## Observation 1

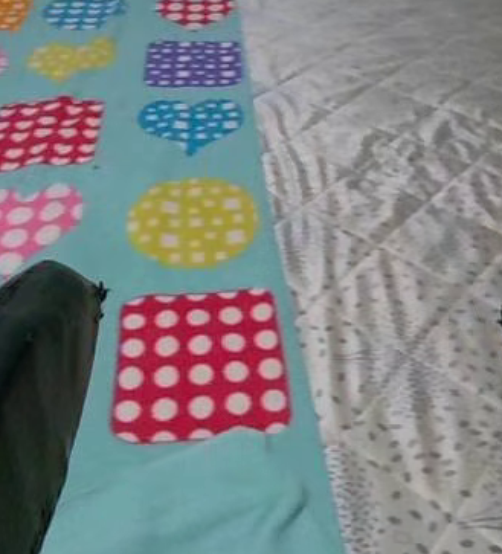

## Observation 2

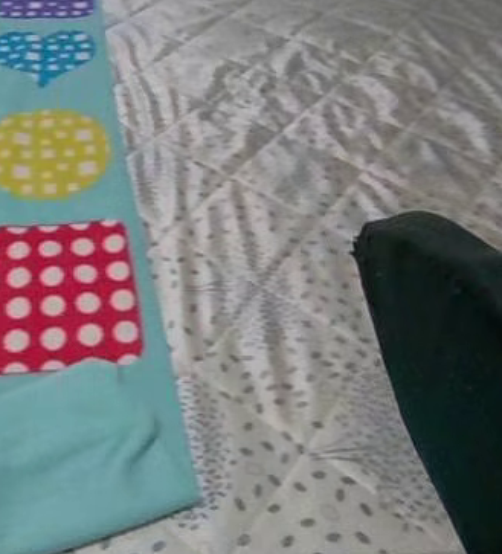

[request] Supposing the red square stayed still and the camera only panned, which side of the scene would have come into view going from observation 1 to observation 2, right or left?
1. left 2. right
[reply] 2
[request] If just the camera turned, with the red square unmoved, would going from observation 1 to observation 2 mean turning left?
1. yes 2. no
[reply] 2
